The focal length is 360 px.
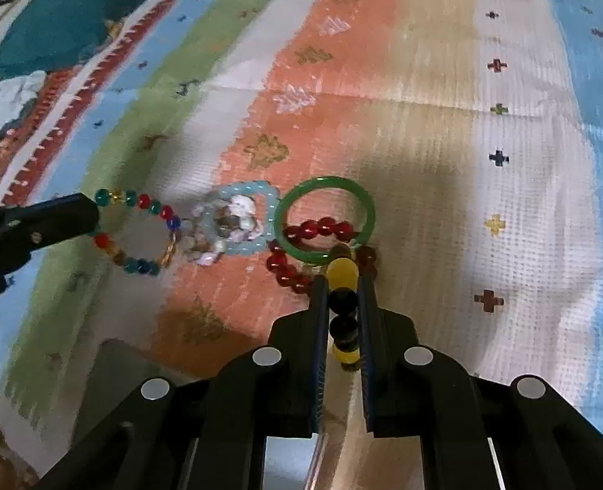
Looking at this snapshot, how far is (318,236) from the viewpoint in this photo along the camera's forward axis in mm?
263

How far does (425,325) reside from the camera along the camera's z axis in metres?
0.22

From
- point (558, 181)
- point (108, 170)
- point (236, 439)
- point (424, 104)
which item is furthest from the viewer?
point (108, 170)

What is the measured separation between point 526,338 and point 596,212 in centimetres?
11.6

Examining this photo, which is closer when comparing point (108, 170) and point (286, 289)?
point (286, 289)

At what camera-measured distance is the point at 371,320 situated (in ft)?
0.30

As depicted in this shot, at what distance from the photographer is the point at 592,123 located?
230 mm

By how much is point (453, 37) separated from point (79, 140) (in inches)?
19.00

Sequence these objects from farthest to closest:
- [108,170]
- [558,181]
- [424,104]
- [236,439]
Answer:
[108,170] > [424,104] > [558,181] > [236,439]

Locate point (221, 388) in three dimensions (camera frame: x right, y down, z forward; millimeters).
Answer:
(-18, 31, 72)

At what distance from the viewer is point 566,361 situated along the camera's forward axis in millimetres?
174

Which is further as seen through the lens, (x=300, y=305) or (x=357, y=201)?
(x=357, y=201)

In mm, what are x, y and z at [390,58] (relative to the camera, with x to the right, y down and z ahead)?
(88, -189, 323)

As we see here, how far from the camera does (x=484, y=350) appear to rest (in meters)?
0.20

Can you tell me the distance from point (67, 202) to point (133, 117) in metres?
0.28

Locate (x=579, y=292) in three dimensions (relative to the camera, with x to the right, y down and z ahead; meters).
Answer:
(0.183, 0.038, 0.188)

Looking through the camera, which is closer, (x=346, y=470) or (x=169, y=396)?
(x=169, y=396)

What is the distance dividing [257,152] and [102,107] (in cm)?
28.8

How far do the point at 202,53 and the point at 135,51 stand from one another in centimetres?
16.4

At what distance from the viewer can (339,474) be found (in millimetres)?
192

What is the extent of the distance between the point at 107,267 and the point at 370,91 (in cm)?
29.3

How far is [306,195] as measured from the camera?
0.28 metres

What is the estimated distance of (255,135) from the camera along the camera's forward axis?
320 millimetres
